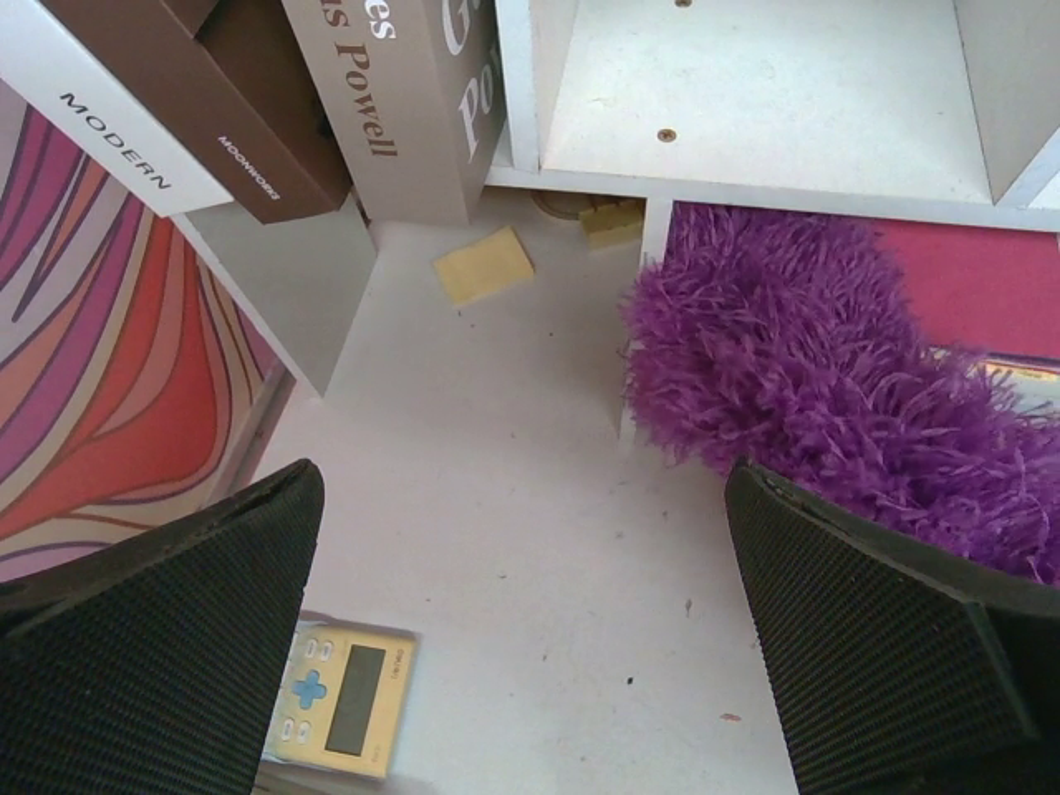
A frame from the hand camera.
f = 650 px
Which one is more distant from the lens: the small calculator at (337,716) or the yellow note at (494,264)?
Answer:
the yellow note
What length does the yellow note at (494,264) have? (in millimeters)
Answer:
74 millimetres
